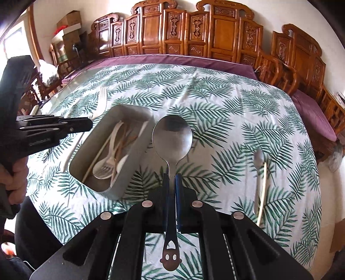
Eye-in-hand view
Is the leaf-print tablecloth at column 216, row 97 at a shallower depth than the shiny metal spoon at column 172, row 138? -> No
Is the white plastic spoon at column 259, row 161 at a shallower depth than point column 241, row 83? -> Yes
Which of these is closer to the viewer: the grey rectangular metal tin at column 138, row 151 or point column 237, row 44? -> Of the grey rectangular metal tin at column 138, row 151 and point column 237, row 44, the lower depth value goes to the grey rectangular metal tin at column 138, row 151.
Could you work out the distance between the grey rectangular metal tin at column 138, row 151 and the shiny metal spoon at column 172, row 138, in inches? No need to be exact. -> The grey rectangular metal tin at column 138, row 151 and the shiny metal spoon at column 172, row 138 are 5 inches apart.
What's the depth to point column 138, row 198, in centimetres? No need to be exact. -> From where the picture was taken, point column 138, row 198 is about 23 centimetres away.
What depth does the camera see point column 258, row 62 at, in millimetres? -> From the viewpoint of this photo, point column 258, row 62 is 778 millimetres away.
